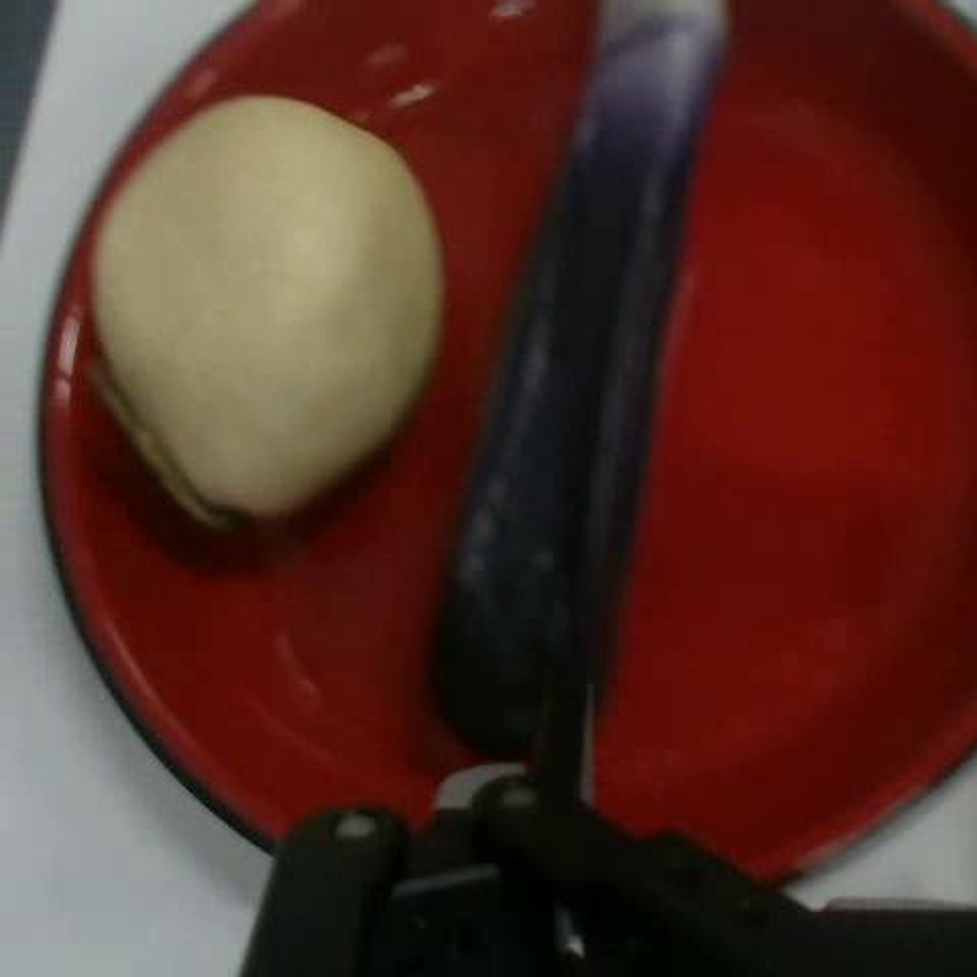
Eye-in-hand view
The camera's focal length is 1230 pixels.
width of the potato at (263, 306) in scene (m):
0.08
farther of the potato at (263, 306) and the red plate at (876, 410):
red plate
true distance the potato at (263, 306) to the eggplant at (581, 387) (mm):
68
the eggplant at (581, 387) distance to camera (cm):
27
